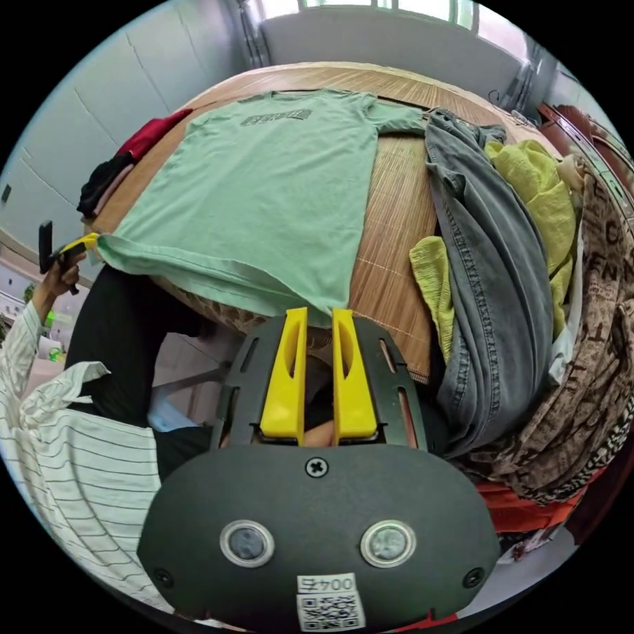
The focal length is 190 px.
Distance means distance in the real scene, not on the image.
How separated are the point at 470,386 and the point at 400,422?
0.572 feet

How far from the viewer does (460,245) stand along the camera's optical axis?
0.646ft

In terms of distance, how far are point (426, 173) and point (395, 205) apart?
0.136 meters

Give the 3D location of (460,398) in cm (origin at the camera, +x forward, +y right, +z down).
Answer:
(16.6, 15.7, 8.8)

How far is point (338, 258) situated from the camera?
0.245m

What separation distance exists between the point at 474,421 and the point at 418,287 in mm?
177

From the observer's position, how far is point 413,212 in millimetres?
259

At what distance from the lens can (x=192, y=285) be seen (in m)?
0.275

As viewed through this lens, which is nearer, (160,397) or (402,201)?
(402,201)

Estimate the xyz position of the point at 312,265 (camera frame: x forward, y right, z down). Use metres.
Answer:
(0.245, -0.006, -0.066)

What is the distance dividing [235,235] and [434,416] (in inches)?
14.43

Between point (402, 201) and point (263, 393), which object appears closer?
point (263, 393)

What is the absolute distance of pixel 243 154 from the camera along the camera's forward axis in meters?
0.323

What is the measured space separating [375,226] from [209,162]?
420 mm

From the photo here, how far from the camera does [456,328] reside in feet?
0.626

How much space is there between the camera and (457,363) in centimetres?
17.6

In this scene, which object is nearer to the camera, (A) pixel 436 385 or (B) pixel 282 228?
(A) pixel 436 385

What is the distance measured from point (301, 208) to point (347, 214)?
7.0 cm

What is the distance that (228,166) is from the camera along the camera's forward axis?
12.48 inches

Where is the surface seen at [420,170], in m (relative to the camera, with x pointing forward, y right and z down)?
(0.282, 0.199, -0.286)

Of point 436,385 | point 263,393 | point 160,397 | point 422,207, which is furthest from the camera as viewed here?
point 160,397

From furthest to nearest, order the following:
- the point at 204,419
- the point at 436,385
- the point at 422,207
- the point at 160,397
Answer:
the point at 204,419
the point at 160,397
the point at 422,207
the point at 436,385

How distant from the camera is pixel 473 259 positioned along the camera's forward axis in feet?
0.599
